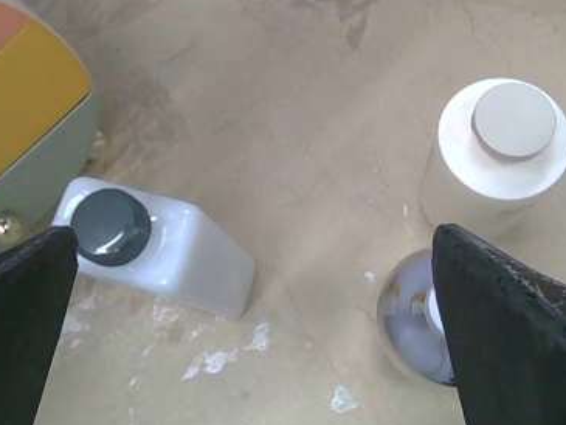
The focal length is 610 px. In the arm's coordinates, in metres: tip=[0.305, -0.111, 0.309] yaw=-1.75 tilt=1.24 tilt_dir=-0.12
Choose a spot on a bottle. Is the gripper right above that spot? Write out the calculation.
Bottle: pixel (155, 244)
Spot straight below the gripper: (336, 342)
Error right in the image: about -0.072 m
Error up in the image: about 0.032 m
Image right, in the arm's axes = (cos(yaw), sin(yaw)) = (cos(-1.75), sin(-1.75)) = (-0.178, -0.984)
Image up, in the arm's axes = (-sin(yaw), cos(yaw)) = (0.984, -0.178)
Move = error right * image right + error up * image up = -0.072 * (-0.178, -0.984) + 0.032 * (0.984, -0.178) = (0.044, 0.065) m
Goal = tip + move = (0.305, -0.111) + (0.044, 0.065) = (0.349, -0.046) m
Length of the move = sqrt(0.044^2 + 0.065^2) = 0.078 m
Lined up (within 0.02 m)? 0.078 >= 0.02, so no
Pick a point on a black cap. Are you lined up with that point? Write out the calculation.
Black cap: pixel (110, 221)
Spot straight below the gripper: (336, 342)
Error right in the image: about -0.089 m
Error up in the image: about 0.040 m
Image right, in the arm's axes = (cos(yaw), sin(yaw)) = (cos(-1.75), sin(-1.75)) = (-0.178, -0.984)
Image up, in the arm's axes = (-sin(yaw), cos(yaw)) = (0.984, -0.178)
Move = error right * image right + error up * image up = -0.089 * (-0.178, -0.984) + 0.040 * (0.984, -0.178) = (0.055, 0.080) m
Goal = tip + move = (0.305, -0.111) + (0.055, 0.080) = (0.360, -0.031) m
Length of the move = sqrt(0.055^2 + 0.080^2) = 0.097 m
Lined up (within 0.02 m)? 0.097 >= 0.02, so no
